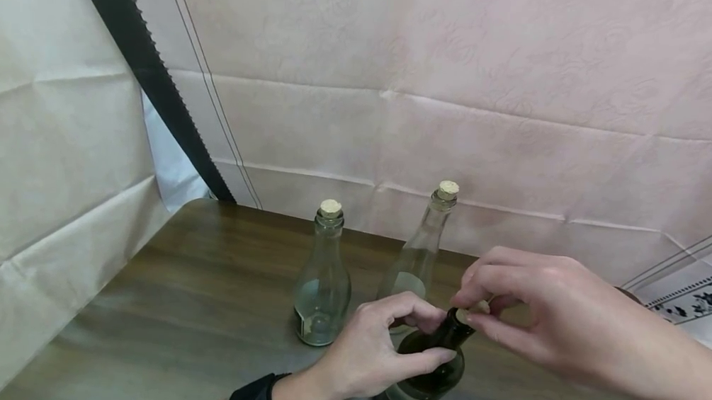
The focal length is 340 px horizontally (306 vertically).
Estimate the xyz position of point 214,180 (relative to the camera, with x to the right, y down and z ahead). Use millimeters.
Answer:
(-287, -42, 694)

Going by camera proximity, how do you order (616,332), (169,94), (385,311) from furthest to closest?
(169,94) → (385,311) → (616,332)

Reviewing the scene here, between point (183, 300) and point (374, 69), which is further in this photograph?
point (183, 300)

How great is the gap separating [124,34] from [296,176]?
0.32 metres

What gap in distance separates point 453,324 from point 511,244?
447 mm

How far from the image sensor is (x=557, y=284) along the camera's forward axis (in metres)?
0.20

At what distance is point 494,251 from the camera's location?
254 millimetres

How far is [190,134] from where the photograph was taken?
57.9cm

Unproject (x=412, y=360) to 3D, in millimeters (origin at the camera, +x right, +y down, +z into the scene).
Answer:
(51, 160, 290)

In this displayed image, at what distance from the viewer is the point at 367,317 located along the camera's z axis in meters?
0.30

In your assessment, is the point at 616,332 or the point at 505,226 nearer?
the point at 616,332

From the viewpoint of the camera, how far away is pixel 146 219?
645 mm

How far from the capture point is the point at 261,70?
45.8 centimetres

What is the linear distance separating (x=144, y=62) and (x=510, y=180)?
552mm

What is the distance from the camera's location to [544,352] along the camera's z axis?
0.646ft

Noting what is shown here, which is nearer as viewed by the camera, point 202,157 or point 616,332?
point 616,332

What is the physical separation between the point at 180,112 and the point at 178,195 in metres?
0.25

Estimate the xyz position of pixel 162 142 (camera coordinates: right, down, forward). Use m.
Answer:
(-0.334, -0.109, 0.599)

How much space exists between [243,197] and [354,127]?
347 mm

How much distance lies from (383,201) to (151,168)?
41.9cm

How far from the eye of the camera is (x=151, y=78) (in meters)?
0.49

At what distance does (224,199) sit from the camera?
760mm

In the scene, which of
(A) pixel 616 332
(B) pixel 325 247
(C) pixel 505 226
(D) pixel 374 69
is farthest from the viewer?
(C) pixel 505 226
